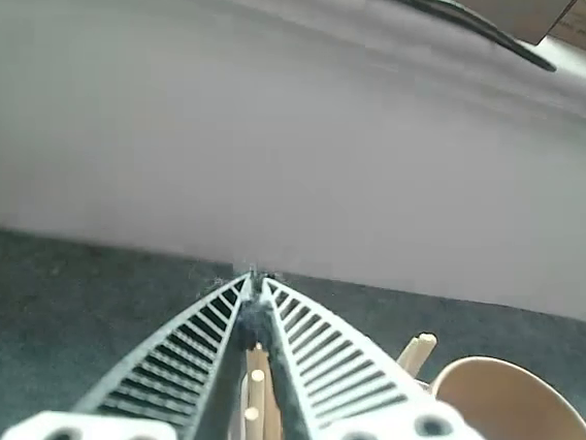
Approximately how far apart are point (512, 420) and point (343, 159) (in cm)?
23.4

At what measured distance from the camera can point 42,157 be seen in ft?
1.190

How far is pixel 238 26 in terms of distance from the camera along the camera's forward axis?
1.029 feet

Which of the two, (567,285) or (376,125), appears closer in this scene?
(376,125)

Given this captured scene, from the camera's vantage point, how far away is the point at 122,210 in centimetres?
40.4

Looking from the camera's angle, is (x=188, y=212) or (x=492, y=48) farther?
(x=188, y=212)

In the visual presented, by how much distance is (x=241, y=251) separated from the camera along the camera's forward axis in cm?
45.1

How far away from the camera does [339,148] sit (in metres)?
0.388

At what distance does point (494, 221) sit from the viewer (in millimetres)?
460

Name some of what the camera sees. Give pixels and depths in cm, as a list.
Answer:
- wall (262,121): 36.4 cm

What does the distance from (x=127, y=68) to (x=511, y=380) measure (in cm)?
30.1

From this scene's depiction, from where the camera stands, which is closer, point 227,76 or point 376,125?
point 227,76

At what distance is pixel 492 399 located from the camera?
22.3cm

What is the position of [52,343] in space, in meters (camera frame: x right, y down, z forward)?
(-0.176, 0.090, 0.340)

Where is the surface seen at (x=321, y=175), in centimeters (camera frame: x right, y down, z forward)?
(2.5, -3.9, 40.4)

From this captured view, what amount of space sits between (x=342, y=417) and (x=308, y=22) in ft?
0.917

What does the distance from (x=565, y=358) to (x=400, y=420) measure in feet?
1.766

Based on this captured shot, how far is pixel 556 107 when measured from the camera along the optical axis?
1.190ft
